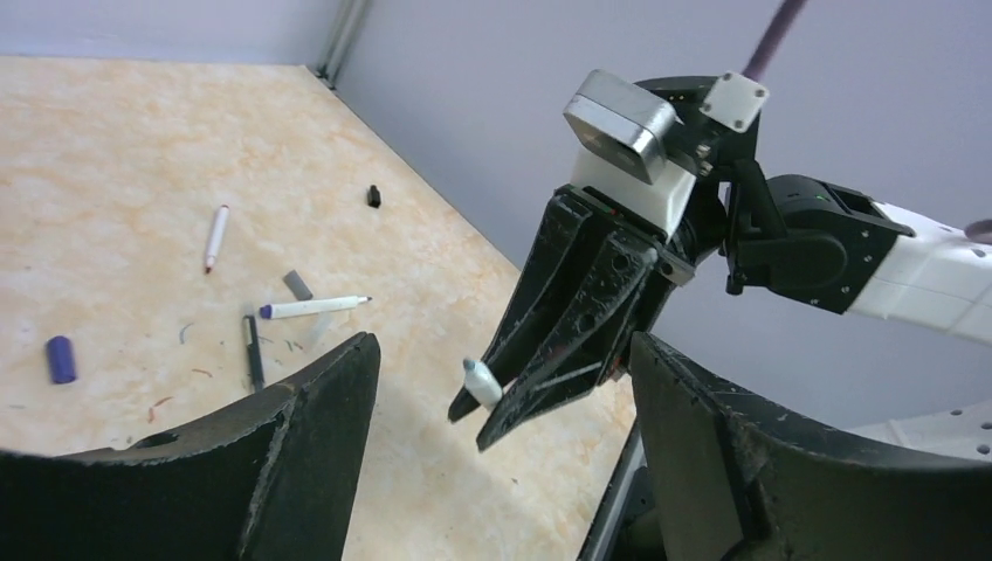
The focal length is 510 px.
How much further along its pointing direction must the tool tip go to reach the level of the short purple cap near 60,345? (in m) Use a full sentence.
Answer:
Measured along the approach axis, the fingertips are short of the short purple cap near 60,345 by 0.096 m.
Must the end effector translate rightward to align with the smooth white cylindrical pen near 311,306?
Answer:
no
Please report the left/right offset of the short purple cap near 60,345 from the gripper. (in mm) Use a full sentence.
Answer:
To line the gripper up with the short purple cap near 60,345, it needs to move 290 mm to the left.
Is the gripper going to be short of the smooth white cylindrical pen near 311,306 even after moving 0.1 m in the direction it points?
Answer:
yes
